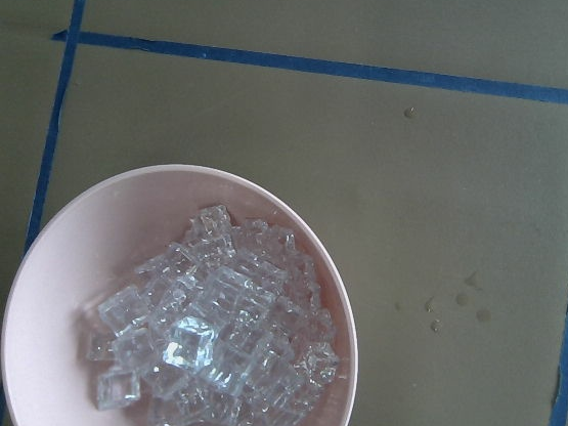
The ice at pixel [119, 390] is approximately 1.1 in in width.
